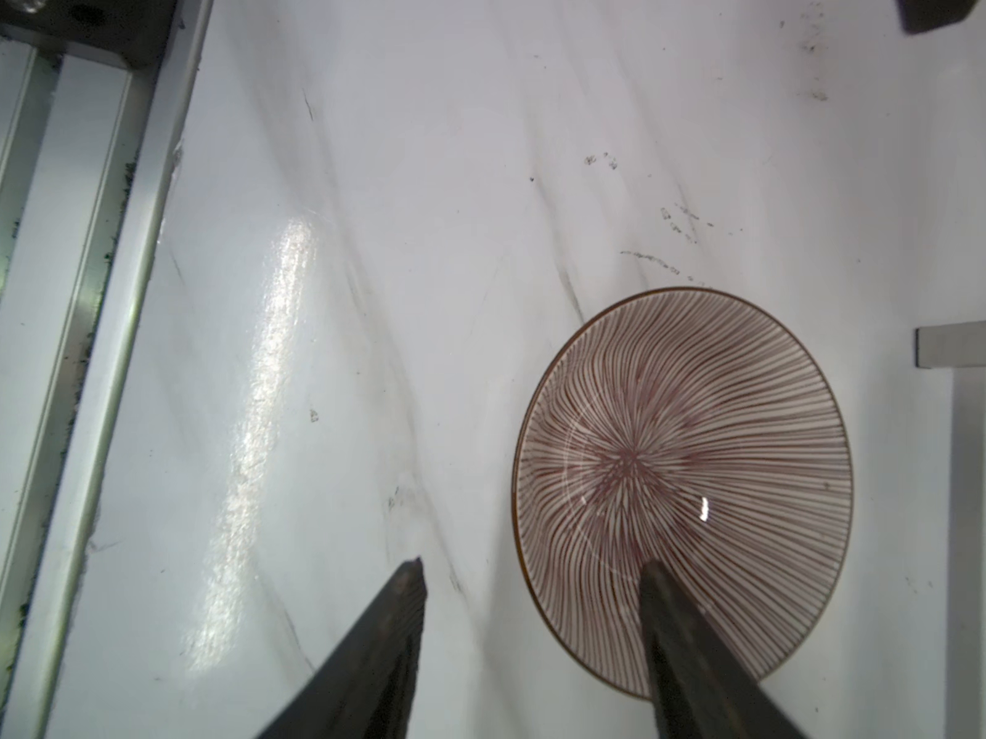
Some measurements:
fingertip-to-mauve ribbed bowl at pixel (x=680, y=473) distance = 4.1 inches
